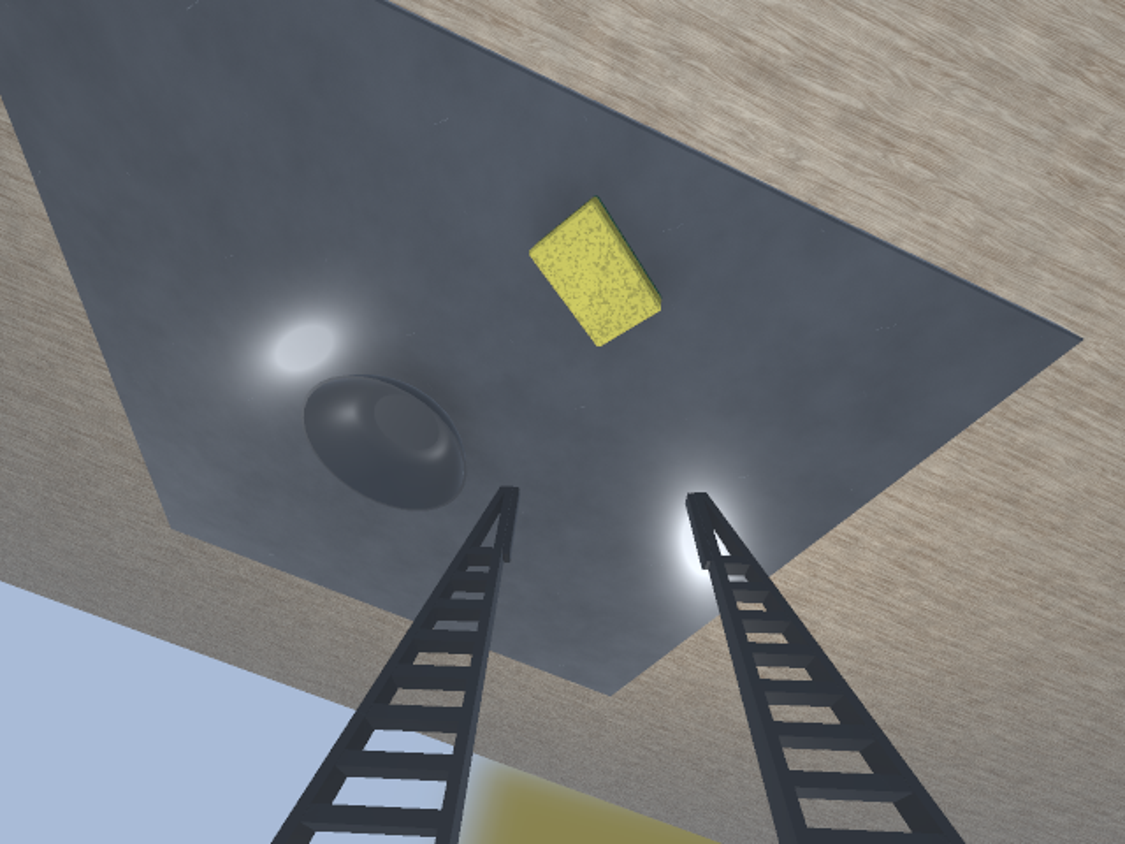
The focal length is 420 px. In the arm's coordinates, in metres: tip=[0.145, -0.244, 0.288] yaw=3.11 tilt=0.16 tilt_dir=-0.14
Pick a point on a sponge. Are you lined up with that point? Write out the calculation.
Sponge: at (596, 273)
Where the gripper would land: (640, 261)
Error right in the picture ≈ -0.030 m
Error up in the picture ≈ -0.003 m
Picture right, in the arm's axes = (cos(yaw), sin(yaw)) = (cos(3.11), sin(3.11)) = (-1.000, 0.032)
Picture up, in the arm's axes = (-sin(yaw), cos(yaw)) = (-0.032, -1.000)
Move = error right · picture right + error up · picture up = -0.030 · (-1.000, 0.032) + (-0.003) · (-0.032, -1.000) = (0.030, 0.002) m
Target = tip + move = (0.145, -0.244) + (0.030, 0.002) = (0.175, -0.242) m
Distance to move = √(0.030² + 0.002²) = 0.030 m
Lined up (within 0.02 m)? 0.030 ≥ 0.02, so no
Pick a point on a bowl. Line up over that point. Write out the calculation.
Bowl: at (385, 440)
Where the gripper would land: (640, 261)
Error right in the picture ≈ -0.261 m
Error up in the picture ≈ -0.212 m
Picture right, in the arm's axes = (cos(yaw), sin(yaw)) = (cos(3.11), sin(3.11)) = (-1.000, 0.032)
Picture up, in the arm's axes = (-sin(yaw), cos(yaw)) = (-0.032, -1.000)
Move = error right · picture right + error up · picture up = -0.261 · (-1.000, 0.032) + (-0.212) · (-0.032, -1.000) = (0.268, 0.204) m
Target = tip + move = (0.145, -0.244) + (0.268, 0.204) = (0.413, -0.040) m
Distance to move = √(0.268² + 0.204²) = 0.337 m
Lined up already (within 0.02 m)? 0.337 ≥ 0.02, so no
